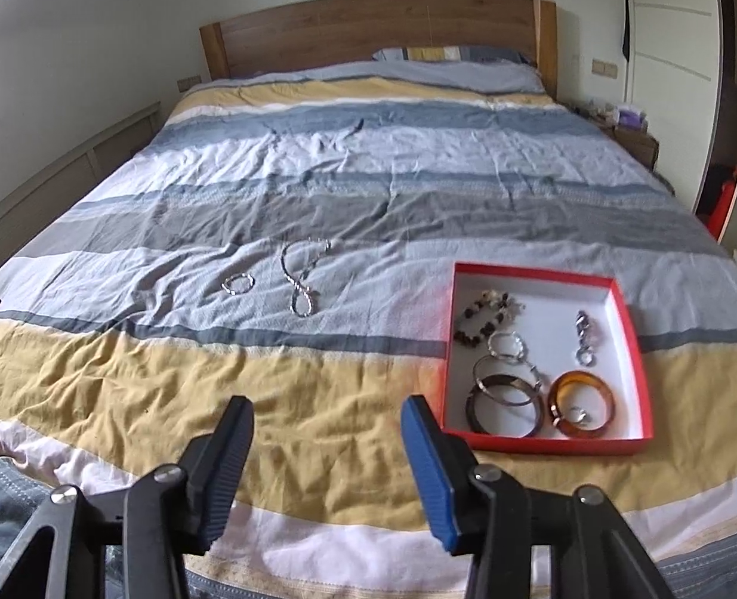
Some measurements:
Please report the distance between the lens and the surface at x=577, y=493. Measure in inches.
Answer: 2.7 in.
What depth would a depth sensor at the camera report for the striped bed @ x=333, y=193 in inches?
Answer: 25.6 in.
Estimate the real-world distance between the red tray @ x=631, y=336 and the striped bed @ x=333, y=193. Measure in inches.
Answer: 21.0 in.
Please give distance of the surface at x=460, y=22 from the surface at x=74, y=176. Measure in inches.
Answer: 79.5 in.
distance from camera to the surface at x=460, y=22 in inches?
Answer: 53.8 in.
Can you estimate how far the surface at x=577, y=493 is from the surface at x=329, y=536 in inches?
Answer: 9.2 in.
